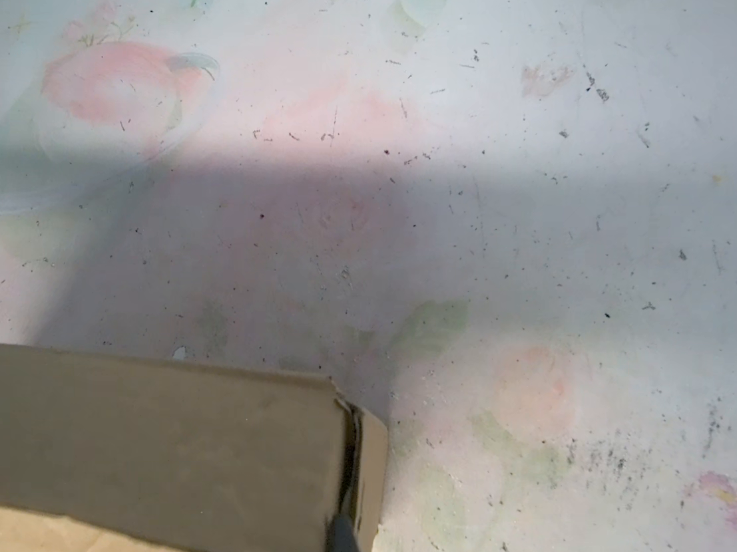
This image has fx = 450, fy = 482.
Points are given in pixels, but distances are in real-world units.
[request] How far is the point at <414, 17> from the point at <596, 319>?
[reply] 229 mm
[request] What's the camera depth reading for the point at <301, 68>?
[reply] 340 mm
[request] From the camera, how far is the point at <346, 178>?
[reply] 310 mm
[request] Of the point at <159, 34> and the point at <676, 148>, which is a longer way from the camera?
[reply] the point at <159, 34>
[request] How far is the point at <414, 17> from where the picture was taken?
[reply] 334 mm
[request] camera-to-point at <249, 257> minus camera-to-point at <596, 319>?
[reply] 44 mm
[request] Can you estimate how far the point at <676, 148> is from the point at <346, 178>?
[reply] 193 mm
